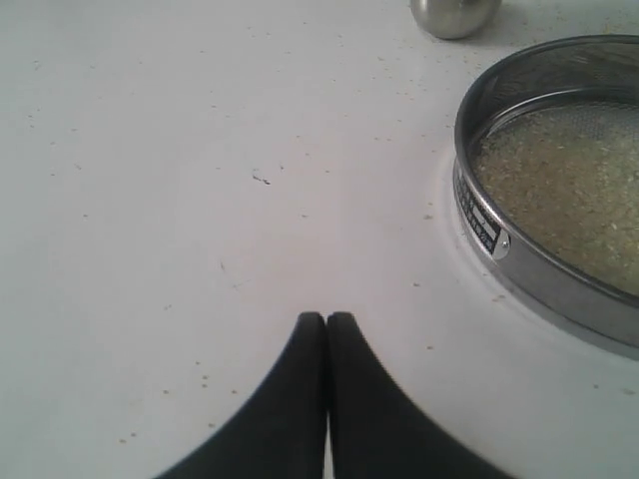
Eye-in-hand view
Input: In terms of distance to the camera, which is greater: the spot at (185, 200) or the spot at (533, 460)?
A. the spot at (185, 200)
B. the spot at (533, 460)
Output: A
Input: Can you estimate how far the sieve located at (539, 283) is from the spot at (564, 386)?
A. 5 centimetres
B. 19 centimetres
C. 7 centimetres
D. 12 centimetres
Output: A
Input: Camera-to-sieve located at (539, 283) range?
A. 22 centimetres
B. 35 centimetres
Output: A
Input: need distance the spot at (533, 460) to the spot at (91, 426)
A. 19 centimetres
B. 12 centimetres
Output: A
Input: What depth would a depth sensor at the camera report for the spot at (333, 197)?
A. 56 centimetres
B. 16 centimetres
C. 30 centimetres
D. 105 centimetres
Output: C
